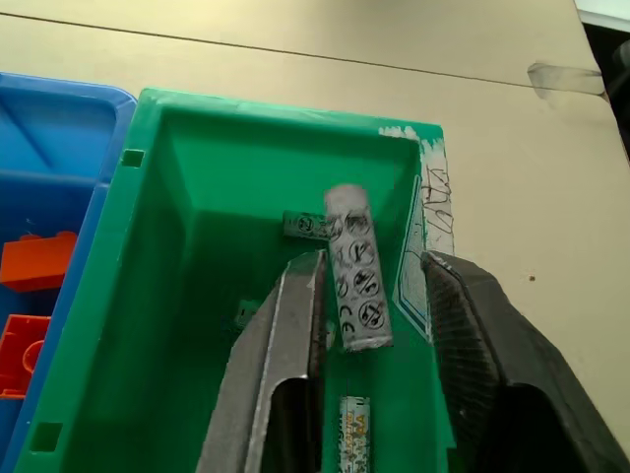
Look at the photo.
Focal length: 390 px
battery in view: True.
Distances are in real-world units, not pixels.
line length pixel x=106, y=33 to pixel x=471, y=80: 26.7 centimetres.
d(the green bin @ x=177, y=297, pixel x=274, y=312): 13.0 centimetres.
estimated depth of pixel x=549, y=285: 22.1 centimetres.
